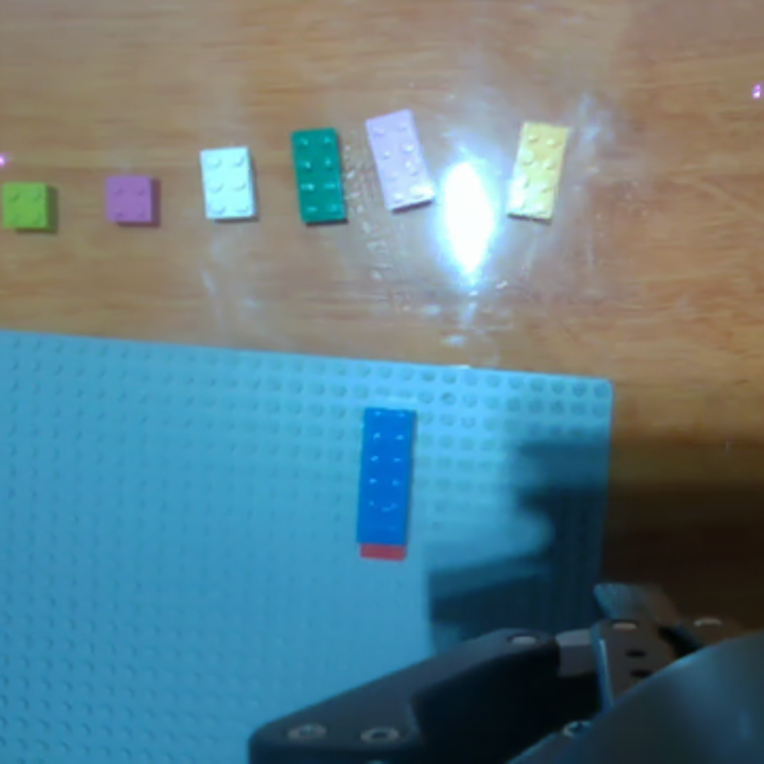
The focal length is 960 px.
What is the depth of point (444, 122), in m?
0.35
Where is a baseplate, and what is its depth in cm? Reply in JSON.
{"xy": [79, 591], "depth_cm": 35.8}
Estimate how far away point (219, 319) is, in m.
0.35
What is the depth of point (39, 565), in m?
0.36
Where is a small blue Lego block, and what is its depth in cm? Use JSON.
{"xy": [391, 423], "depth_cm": 34.9}
